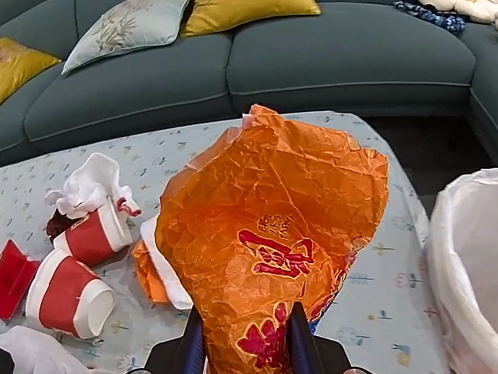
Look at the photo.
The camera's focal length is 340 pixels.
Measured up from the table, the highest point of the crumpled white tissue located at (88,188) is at 79 mm.
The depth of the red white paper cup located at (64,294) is 285 mm.
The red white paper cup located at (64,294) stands 49 mm high.
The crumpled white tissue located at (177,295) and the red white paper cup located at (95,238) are 124 mm apart.
